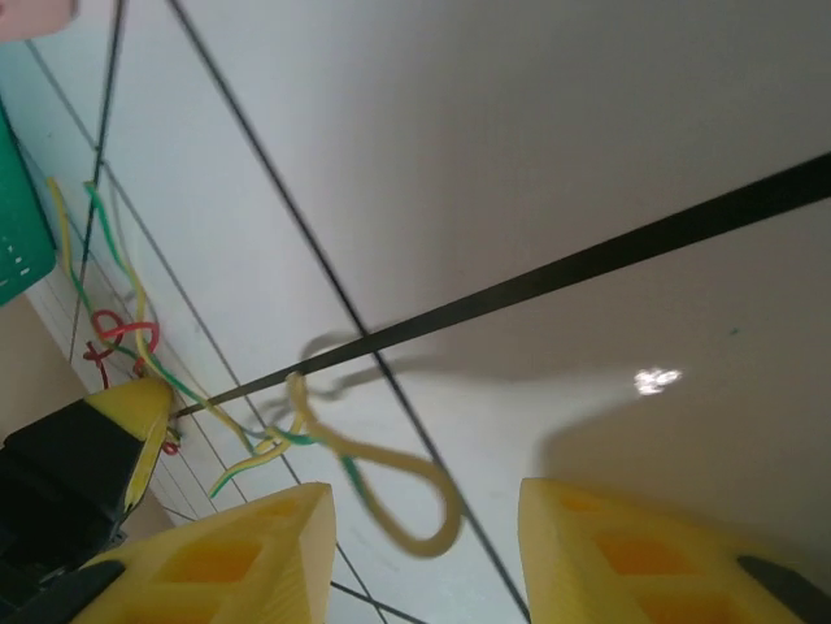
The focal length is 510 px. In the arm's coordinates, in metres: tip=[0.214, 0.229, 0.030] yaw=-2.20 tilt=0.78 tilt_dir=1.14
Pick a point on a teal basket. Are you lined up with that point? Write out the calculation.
Teal basket: pixel (27, 252)
Spot straight below the gripper: (488, 449)
Offset right in the image ~ -0.313 m
Offset up in the image ~ -0.050 m (as if seen from straight overhead; perspective puts the point's pixel above the landing spot)
Image right, in the arm's axes = (cos(yaw), sin(yaw)) = (cos(-2.20), sin(-2.20)) = (-0.589, -0.808)
Image up, in the arm's axes = (-sin(yaw), cos(yaw)) = (0.808, -0.589)
Move = offset right * image right + offset up * image up = -0.313 * (-0.589, -0.808) + (-0.050) * (0.808, -0.589) = (0.144, 0.282) m
Target = tip + move = (0.214, 0.229) + (0.144, 0.282) = (0.358, 0.511) m
Distance to move = sqrt(0.144**2 + 0.282**2) = 0.317 m
Lined up (within 0.02 m)? 0.317 >= 0.02, so no
